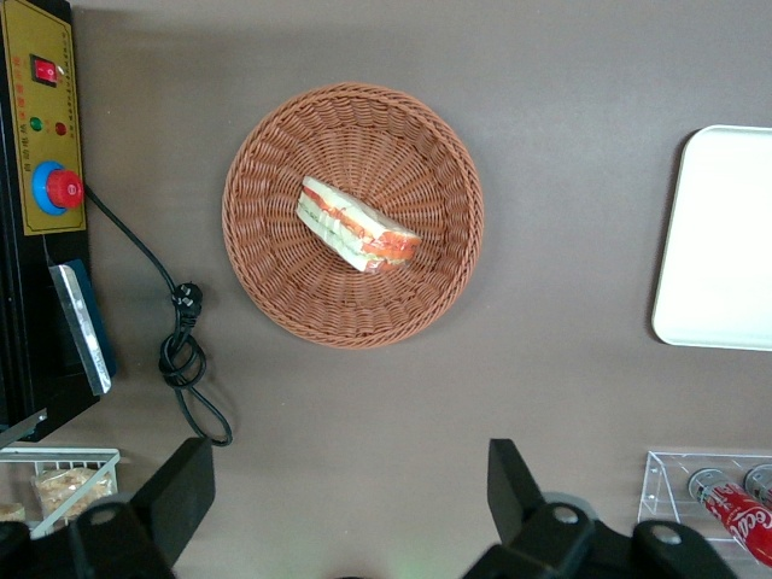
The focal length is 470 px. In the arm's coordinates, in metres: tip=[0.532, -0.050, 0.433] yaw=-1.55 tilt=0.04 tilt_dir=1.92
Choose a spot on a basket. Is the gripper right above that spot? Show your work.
Basket: pixel (366, 139)
Spot straight below the gripper: (390, 277)
Gap right in the image: about -0.026 m
Gap up in the image: about 0.163 m
Image right, in the arm's axes = (cos(yaw), sin(yaw)) = (cos(-1.55), sin(-1.55)) = (0.021, -1.000)
Image up, in the arm's axes = (-sin(yaw), cos(yaw)) = (1.000, 0.021)
Move = gap right * image right + gap up * image up = -0.026 * (0.021, -1.000) + 0.163 * (1.000, 0.021) = (0.162, 0.029) m
New position = tip + move = (0.532, -0.050) + (0.162, 0.029) = (0.694, -0.021) m
Length of the move = sqrt(0.162^2 + 0.029^2) = 0.165 m
Lined up (within 0.02 m)? 0.165 >= 0.02, so no
